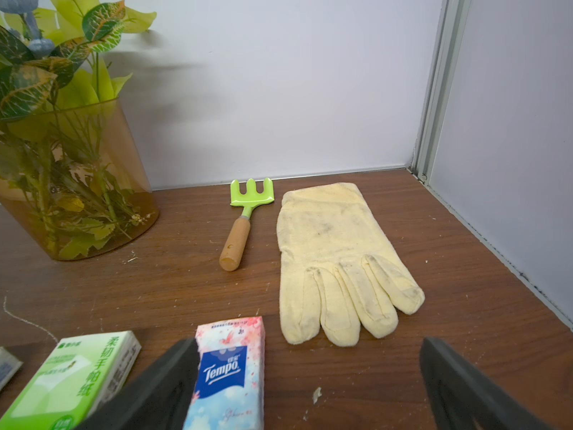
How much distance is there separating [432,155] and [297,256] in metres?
0.360

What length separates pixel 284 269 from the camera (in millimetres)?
273

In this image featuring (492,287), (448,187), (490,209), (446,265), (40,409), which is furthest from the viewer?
(448,187)

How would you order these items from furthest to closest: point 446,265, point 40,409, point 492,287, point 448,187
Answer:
point 448,187, point 446,265, point 492,287, point 40,409

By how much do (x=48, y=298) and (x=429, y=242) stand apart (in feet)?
1.550

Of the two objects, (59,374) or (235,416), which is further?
(59,374)

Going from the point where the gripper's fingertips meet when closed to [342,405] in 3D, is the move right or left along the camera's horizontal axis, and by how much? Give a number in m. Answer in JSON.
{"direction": "right", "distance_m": 0.030}

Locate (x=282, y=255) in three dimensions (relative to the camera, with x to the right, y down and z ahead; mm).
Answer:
(-4, 46, 292)

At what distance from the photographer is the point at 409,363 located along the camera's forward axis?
18.7 cm

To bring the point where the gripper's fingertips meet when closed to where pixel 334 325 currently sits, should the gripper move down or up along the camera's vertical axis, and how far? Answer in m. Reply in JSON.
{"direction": "down", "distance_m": 0.039}

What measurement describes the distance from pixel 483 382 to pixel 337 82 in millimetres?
457

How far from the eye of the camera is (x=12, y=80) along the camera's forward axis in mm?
236

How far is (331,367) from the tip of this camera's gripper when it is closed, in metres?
0.119

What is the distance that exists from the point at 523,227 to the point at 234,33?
49.7 cm

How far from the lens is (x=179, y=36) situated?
401 mm

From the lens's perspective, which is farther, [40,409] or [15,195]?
[15,195]

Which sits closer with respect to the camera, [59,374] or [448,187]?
[59,374]

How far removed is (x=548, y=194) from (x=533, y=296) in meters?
0.117

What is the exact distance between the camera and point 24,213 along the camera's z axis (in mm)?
309

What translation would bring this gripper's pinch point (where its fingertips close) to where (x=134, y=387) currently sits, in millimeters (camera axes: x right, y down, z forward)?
(-51, -7, -26)

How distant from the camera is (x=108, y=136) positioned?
0.317 m

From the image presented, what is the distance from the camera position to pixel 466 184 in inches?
15.14

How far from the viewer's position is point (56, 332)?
259 mm

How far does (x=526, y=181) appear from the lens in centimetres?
28.2

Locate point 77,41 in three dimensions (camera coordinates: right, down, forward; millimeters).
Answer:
(-233, -181, 282)

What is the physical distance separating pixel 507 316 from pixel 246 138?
0.451 metres

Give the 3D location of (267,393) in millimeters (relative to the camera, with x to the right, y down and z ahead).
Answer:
(-14, 126, 182)
